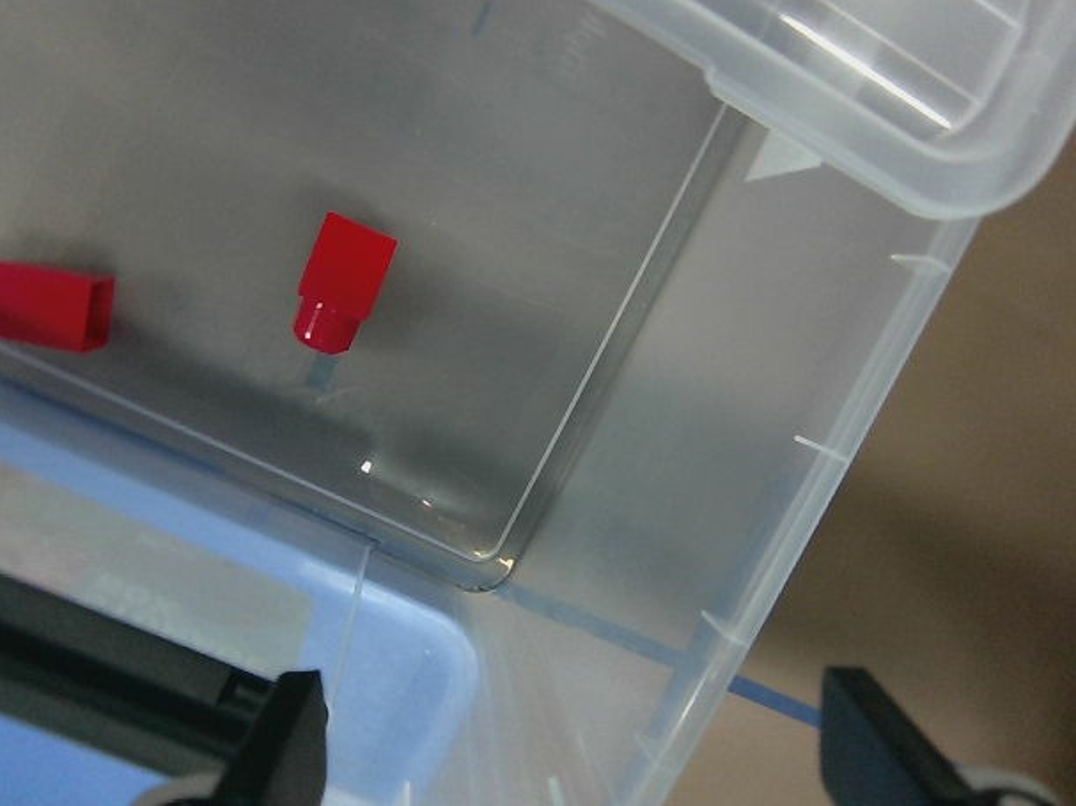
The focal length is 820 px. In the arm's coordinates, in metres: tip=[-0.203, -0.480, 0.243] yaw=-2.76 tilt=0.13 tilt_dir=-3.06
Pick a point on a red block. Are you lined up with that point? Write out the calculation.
Red block: pixel (41, 305)
Going straight down, the gripper lands at: (474, 431)
Error right in the picture ≈ -0.177 m
Error up in the picture ≈ 0.067 m
Picture right, in the arm's axes = (cos(yaw), sin(yaw)) = (cos(-2.76), sin(-2.76)) = (-0.928, -0.372)
Picture up, in the arm's axes = (-sin(yaw), cos(yaw)) = (0.372, -0.928)
Move = error right * picture right + error up * picture up = -0.177 * (-0.928, -0.372) + 0.067 * (0.372, -0.928) = (0.189, 0.004) m
Target = tip + move = (-0.203, -0.480) + (0.189, 0.004) = (-0.014, -0.476) m
Length of the move = sqrt(0.189^2 + 0.004^2) = 0.189 m
Lined up (within 0.02 m)? 0.189 >= 0.02, so no
